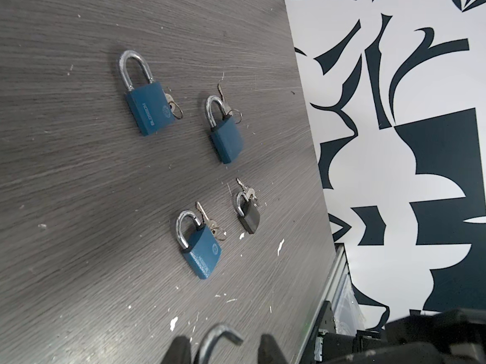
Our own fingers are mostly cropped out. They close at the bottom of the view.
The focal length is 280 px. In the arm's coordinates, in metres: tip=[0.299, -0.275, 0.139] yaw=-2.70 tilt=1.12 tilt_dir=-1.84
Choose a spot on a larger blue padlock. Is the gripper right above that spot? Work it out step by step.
Larger blue padlock: pixel (201, 248)
Where the gripper would land: (48, 324)
Gap right in the image ≈ 0.121 m
Gap up in the image ≈ 0.050 m
Image right, in the arm's axes = (cos(yaw), sin(yaw)) = (cos(-2.70), sin(-2.70)) = (-0.904, -0.427)
Image up, in the arm's axes = (-sin(yaw), cos(yaw)) = (0.427, -0.904)
Move = gap right × image right + gap up × image up = 0.121 × (-0.904, -0.427) + 0.050 × (0.427, -0.904) = (-0.088, -0.097) m
Goal = tip + move = (0.299, -0.275) + (-0.088, -0.097) = (0.211, -0.372) m
Distance to move = √((-0.088)² + (-0.097)²) = 0.131 m
Lined up (within 0.02 m)? 0.131 ≥ 0.02, so no
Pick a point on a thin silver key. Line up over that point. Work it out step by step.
Thin silver key: pixel (210, 222)
Where the gripper would land: (48, 324)
Gap right in the image ≈ 0.148 m
Gap up in the image ≈ 0.079 m
Image right, in the arm's axes = (cos(yaw), sin(yaw)) = (cos(-2.70), sin(-2.70)) = (-0.904, -0.427)
Image up, in the arm's axes = (-sin(yaw), cos(yaw)) = (0.427, -0.904)
Move = gap right × image right + gap up × image up = 0.148 × (-0.904, -0.427) + 0.079 × (0.427, -0.904) = (-0.100, -0.135) m
Goal = tip + move = (0.299, -0.275) + (-0.100, -0.135) = (0.199, -0.410) m
Distance to move = √((-0.100)² + (-0.135)²) = 0.168 m
Lined up before moving (within 0.02 m)? 0.168 ≥ 0.02, so no
